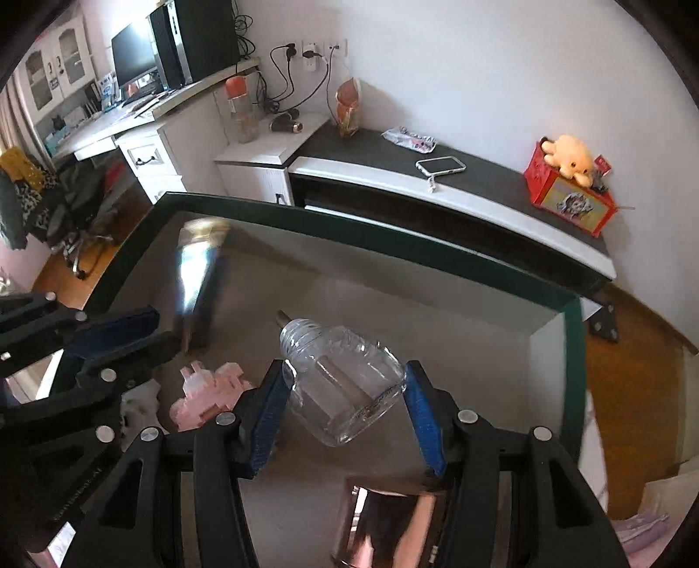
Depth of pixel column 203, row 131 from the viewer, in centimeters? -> 68.0
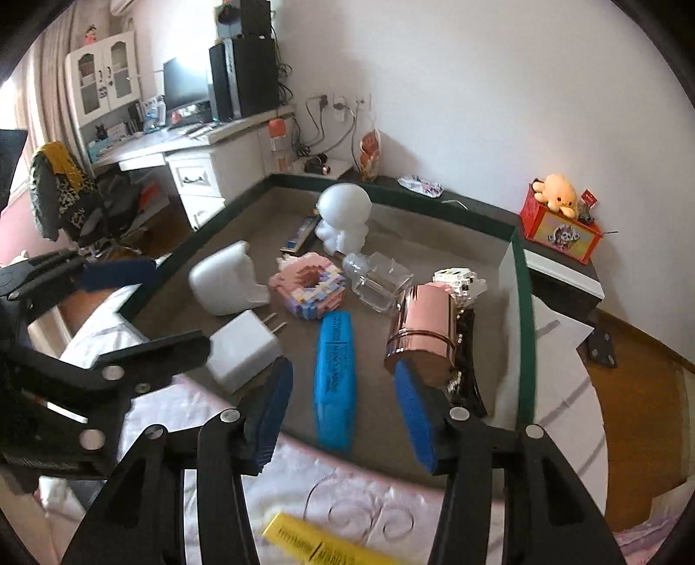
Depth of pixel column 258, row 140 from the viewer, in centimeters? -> 90.8
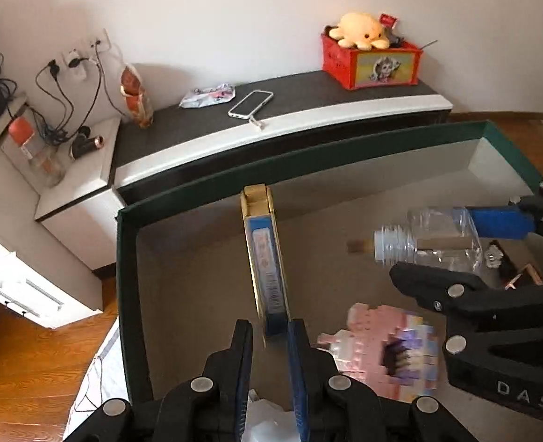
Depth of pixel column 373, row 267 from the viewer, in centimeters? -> 16.9
